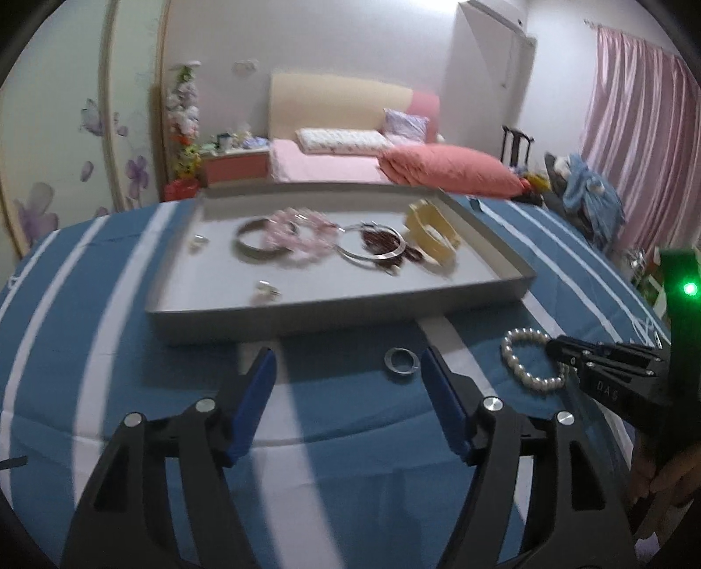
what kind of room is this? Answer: It looks like a bedroom, with a bed against the back wall.
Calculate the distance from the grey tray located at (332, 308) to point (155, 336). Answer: It comes to 5.3 inches.
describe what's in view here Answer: A shallow tray holding bangles, a scrunchie and other small accessories sits on a striped cloth, with a ring and a beaded bracelet lying outside it. Dark gripper fingers show at the bottom, and another gripper on the right is at the beaded bracelet. Behind is a bedroom with a bed, a bedside cabinet and curtains.
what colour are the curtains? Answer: pink
